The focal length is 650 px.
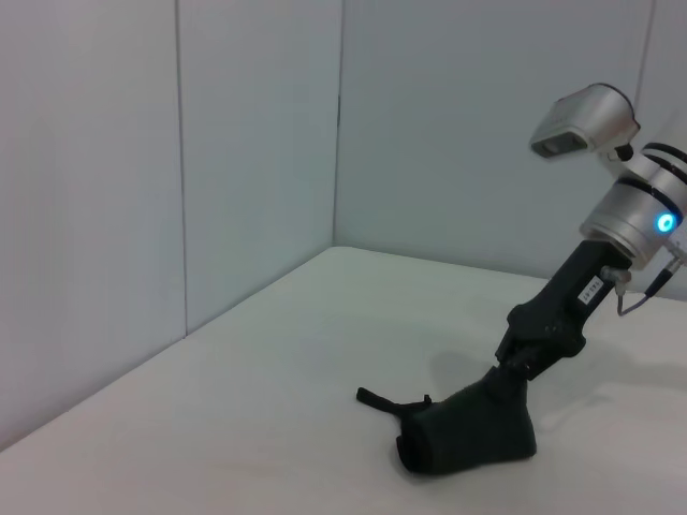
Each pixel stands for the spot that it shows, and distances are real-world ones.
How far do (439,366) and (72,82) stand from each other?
41.5 centimetres

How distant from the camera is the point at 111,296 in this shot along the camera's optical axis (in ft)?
1.872

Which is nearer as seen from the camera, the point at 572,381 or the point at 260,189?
the point at 572,381

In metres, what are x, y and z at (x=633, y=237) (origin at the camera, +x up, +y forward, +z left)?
(0.018, 0.501, -0.226)

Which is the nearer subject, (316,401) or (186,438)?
(186,438)

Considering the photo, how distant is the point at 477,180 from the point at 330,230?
0.234 metres

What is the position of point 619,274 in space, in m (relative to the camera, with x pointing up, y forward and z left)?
(-0.010, 0.510, -0.219)

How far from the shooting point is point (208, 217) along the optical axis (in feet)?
2.251

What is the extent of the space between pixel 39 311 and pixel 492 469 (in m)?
0.364

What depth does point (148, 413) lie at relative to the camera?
54.4cm

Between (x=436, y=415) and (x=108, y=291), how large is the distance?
0.296 meters

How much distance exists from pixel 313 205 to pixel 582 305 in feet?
1.614

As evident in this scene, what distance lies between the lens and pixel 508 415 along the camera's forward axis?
0.502 meters

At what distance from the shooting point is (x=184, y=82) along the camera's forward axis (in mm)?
611

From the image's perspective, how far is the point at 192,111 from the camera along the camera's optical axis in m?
0.631

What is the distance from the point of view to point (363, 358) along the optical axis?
658 millimetres

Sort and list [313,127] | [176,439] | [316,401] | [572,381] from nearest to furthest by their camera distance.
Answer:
[176,439]
[316,401]
[572,381]
[313,127]

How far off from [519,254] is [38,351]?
642 mm

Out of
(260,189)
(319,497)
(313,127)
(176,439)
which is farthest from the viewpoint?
(313,127)

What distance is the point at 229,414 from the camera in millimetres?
549

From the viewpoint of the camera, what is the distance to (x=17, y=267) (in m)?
0.477

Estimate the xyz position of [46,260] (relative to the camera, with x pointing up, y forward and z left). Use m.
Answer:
(0.000, 0.499, 0.219)

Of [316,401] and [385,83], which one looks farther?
[385,83]
